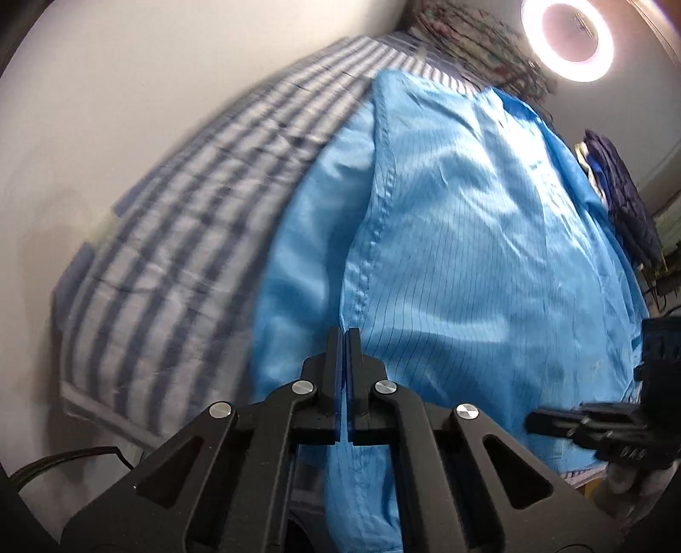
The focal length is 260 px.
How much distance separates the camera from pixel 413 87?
0.299 m

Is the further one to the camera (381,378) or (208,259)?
(208,259)

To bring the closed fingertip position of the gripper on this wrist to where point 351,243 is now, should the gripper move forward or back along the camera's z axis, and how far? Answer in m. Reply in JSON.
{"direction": "forward", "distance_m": 0.036}

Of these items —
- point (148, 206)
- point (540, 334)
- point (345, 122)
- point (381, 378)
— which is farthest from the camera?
point (345, 122)

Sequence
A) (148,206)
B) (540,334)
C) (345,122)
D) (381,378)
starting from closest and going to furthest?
(381,378), (148,206), (540,334), (345,122)

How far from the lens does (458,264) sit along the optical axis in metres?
0.175

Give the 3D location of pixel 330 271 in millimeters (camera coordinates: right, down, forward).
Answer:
(-6, 0, 155)

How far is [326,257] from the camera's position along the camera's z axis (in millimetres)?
159

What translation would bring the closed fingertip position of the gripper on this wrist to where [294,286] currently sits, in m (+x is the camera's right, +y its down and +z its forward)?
(-0.025, -0.027, 0.011)

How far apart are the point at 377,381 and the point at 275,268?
0.291 feet

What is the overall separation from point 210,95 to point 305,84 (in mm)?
124

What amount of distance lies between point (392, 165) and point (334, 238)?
0.088m

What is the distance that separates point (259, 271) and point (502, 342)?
173 millimetres

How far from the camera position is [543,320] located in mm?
185

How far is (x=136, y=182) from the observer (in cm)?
15.4

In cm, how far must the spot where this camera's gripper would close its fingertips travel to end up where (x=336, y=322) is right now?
1.2

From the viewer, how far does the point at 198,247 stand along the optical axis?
0.144 metres

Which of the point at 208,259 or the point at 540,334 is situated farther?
the point at 540,334

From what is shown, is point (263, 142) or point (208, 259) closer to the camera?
point (208, 259)

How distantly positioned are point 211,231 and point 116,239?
0.070m

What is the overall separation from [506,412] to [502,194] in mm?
218

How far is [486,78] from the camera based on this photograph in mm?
780

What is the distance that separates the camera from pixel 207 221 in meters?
0.152

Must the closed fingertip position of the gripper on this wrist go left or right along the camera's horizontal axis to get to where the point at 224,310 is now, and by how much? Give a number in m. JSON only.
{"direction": "left", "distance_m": 0.066}

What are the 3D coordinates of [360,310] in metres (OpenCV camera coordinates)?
(0.011, 0.022, 0.145)

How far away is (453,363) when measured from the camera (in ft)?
0.458

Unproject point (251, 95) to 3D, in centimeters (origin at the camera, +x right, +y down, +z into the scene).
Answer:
(-9.6, -18.6, 22.2)
